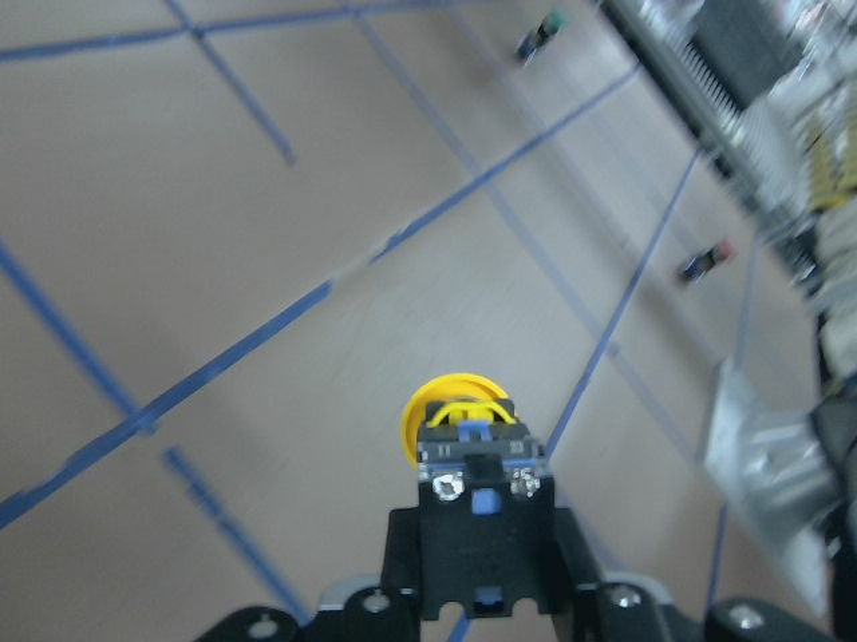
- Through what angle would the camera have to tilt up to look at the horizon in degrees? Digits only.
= 46
